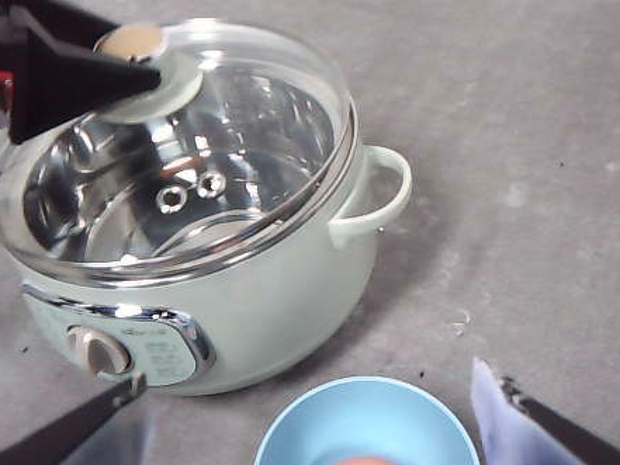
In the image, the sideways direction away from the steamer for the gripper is right.
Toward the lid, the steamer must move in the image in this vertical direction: up.
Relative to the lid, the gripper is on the right.
